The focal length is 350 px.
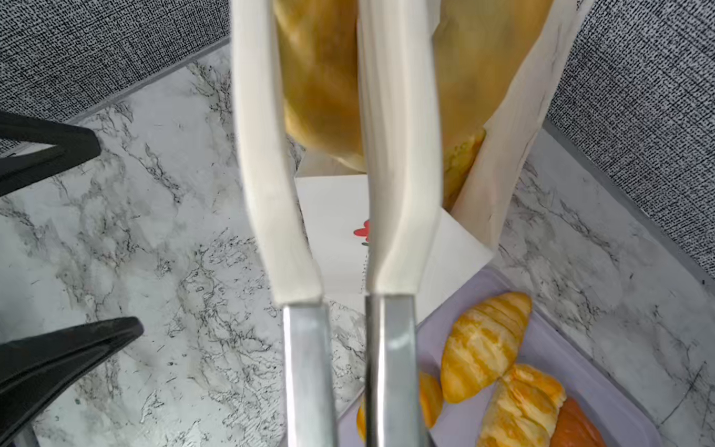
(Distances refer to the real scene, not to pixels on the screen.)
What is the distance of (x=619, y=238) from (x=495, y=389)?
0.260 meters

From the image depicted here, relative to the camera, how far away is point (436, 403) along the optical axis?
349 mm

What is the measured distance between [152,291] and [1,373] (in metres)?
0.328

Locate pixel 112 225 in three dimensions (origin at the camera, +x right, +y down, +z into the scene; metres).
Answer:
(-0.303, 0.003, 0.440)

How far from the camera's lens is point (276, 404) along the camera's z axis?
37.4 cm

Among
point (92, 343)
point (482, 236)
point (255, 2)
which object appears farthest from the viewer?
point (482, 236)

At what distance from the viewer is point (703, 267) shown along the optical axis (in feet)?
1.526

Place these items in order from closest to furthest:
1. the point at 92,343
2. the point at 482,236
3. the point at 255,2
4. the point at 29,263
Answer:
the point at 255,2, the point at 92,343, the point at 482,236, the point at 29,263

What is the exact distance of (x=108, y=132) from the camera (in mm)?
487

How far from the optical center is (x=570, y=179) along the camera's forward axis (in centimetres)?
48.8

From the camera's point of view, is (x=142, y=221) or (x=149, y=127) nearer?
(x=142, y=221)

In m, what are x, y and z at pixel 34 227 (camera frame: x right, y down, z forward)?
(-0.396, 0.006, 0.435)

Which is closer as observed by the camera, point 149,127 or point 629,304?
point 629,304

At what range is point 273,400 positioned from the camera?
37.5 cm

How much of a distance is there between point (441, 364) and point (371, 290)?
0.353 meters

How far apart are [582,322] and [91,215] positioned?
24.21 inches

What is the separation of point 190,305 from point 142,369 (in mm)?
76

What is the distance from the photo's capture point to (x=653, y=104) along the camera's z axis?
1.406 ft

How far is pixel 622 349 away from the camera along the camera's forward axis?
0.408 m

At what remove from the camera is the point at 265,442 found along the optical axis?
0.361 meters

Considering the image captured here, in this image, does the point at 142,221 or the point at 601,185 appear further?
the point at 601,185

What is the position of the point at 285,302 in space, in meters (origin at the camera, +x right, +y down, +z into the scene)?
(-0.012, 0.013, 0.060)

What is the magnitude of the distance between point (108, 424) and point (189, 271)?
0.538 ft
